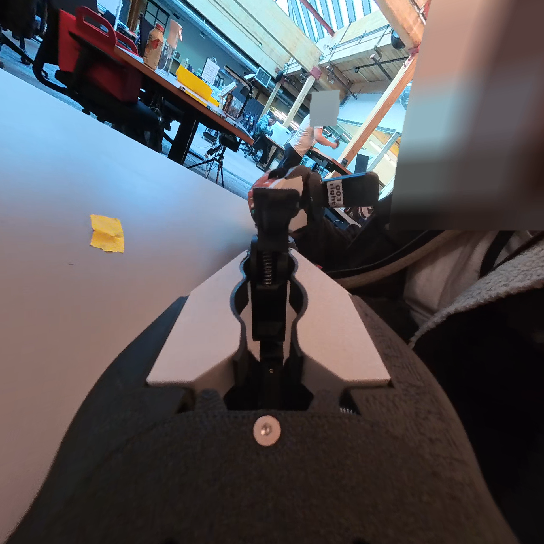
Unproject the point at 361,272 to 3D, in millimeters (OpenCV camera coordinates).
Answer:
(175, 1, 445)

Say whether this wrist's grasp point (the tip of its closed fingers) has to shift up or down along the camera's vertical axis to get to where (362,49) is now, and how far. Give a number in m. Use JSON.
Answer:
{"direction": "up", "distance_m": 4.469}

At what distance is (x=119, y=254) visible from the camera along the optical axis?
0.694ft

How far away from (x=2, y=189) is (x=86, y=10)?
1646 millimetres

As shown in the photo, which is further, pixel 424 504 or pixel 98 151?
pixel 98 151

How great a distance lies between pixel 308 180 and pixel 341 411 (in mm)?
313

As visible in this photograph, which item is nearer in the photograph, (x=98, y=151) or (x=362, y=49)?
(x=98, y=151)

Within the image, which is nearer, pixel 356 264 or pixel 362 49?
pixel 356 264

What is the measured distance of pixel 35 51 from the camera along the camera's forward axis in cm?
254.1

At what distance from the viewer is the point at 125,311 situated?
17.3cm

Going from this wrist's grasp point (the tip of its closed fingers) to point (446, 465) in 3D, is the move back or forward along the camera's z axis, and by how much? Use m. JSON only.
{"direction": "back", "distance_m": 0.105}

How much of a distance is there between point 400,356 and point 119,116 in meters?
2.046

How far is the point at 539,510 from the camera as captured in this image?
20.0 centimetres

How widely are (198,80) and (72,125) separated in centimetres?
207.8

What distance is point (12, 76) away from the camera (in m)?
0.366

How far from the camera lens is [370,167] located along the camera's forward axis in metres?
4.761

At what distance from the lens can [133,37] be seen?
12.500ft

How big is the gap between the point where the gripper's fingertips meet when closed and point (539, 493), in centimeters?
32.5

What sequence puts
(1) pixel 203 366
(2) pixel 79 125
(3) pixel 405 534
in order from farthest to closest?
1. (2) pixel 79 125
2. (1) pixel 203 366
3. (3) pixel 405 534

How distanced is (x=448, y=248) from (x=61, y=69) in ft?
6.447

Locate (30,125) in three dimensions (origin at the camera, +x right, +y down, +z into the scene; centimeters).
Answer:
(-31.1, -18.9, 29.4)

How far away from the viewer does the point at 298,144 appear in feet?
11.666

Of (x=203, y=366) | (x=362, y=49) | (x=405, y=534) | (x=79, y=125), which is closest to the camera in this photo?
(x=405, y=534)

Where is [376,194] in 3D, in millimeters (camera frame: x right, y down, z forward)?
(136, -101, 297)

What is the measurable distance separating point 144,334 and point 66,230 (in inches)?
7.55

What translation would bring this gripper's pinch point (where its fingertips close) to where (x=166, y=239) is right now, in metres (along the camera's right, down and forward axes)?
(-0.124, -0.024, 0.117)

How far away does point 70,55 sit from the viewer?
47.19 inches
